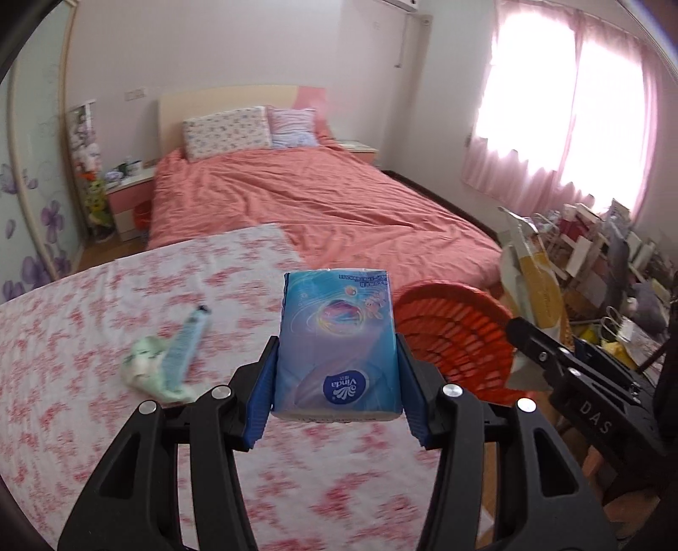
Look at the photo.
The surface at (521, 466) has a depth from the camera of 41 mm.
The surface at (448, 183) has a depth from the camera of 2546 mm.
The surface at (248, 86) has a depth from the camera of 1624 mm.
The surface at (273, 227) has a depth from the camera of 462 mm.
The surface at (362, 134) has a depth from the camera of 2628 mm.
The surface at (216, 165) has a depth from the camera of 1475 mm.
